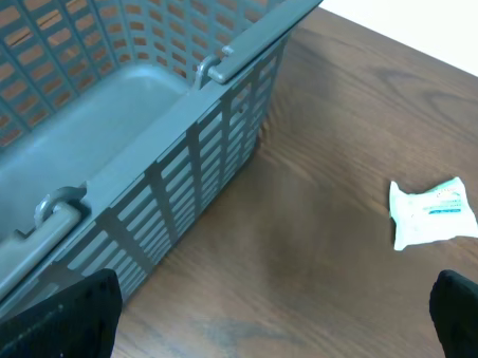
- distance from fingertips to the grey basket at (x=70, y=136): 438 mm
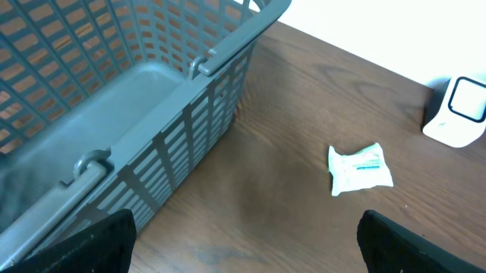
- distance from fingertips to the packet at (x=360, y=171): 394 mm
